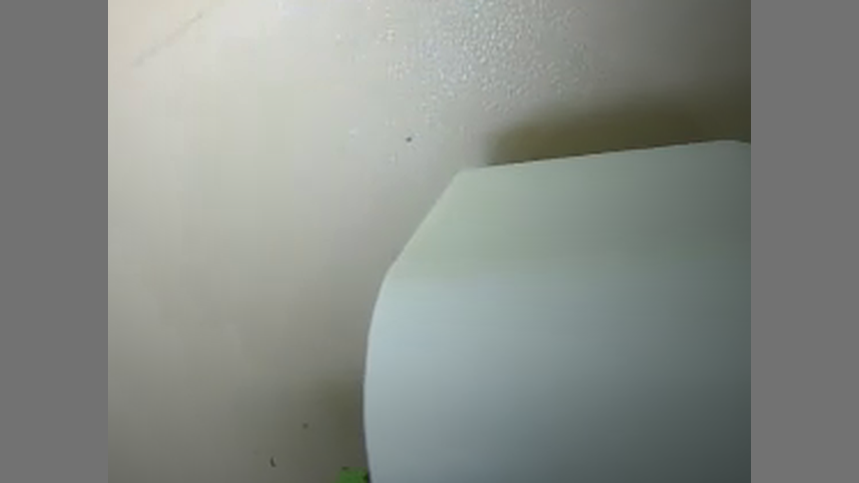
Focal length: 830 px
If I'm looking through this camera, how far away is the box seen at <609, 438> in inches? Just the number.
3.0

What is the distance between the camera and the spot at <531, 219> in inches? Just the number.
3.7

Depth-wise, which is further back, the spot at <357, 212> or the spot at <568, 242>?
spot at <357, 212>

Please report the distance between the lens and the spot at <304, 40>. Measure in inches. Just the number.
5.3

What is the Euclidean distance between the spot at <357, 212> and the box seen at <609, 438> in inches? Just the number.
3.1

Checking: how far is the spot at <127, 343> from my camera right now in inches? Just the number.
6.5

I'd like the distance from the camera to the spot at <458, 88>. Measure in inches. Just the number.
5.3

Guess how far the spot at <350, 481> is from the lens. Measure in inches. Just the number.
5.2

